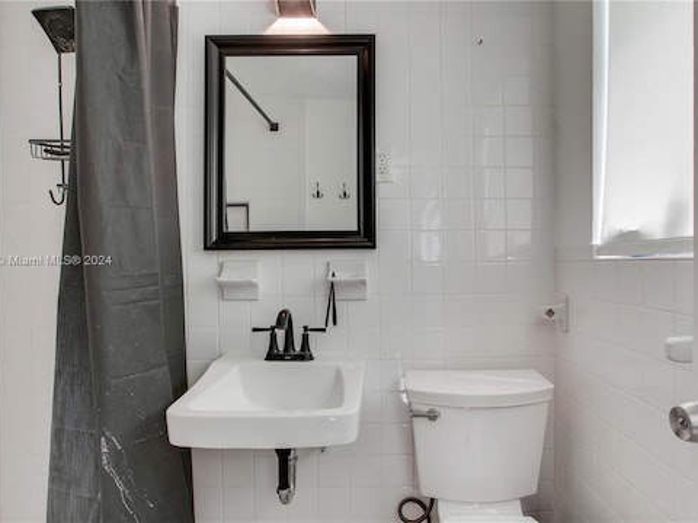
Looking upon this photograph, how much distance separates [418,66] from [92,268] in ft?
3.76

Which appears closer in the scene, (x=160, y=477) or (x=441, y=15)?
(x=160, y=477)

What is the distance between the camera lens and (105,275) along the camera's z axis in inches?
44.4

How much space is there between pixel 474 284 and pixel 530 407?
1.42 feet

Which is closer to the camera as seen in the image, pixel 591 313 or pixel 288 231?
pixel 591 313

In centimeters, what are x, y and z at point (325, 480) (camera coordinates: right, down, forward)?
(-8, 74, 150)

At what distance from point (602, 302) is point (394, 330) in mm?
653

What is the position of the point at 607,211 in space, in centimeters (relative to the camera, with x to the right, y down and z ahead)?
(69, -13, 112)

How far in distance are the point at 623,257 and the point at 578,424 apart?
567 millimetres

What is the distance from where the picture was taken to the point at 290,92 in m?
1.51

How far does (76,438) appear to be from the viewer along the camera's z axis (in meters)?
1.17

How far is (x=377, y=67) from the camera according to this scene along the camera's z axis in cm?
149

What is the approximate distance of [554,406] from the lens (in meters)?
1.44

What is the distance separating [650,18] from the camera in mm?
924

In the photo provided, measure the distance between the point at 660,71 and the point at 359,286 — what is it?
100 centimetres

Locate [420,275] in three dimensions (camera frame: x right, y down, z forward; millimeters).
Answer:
(250, 47, 1480)

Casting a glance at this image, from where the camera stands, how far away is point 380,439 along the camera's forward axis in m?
1.49

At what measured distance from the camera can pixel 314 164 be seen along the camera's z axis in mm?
1497

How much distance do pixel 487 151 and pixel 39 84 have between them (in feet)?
4.99

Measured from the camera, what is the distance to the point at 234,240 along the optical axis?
4.97 feet

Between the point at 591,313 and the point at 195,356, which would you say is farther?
the point at 195,356
